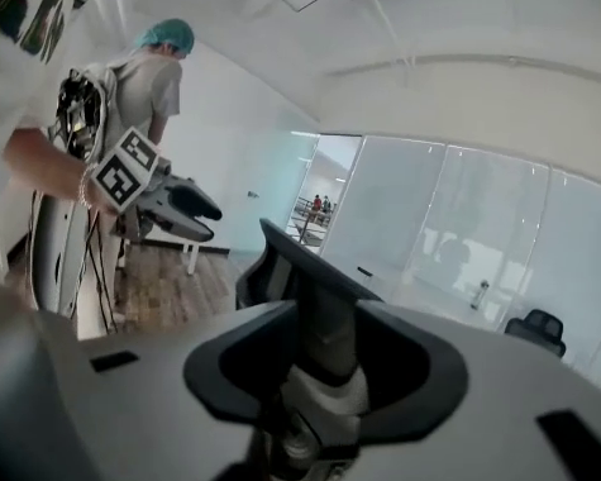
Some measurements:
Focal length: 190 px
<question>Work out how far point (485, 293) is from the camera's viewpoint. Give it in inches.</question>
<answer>Estimated at 51 inches.</answer>
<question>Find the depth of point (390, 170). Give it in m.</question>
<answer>Roughly 2.07 meters from the viewpoint.</answer>
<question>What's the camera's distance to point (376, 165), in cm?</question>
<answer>221 centimeters or so.</answer>
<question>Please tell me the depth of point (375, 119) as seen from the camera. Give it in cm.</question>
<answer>Close to 224 centimeters.</answer>
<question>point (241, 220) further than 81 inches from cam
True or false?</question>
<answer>True</answer>
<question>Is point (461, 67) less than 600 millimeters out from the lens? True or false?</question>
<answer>False</answer>
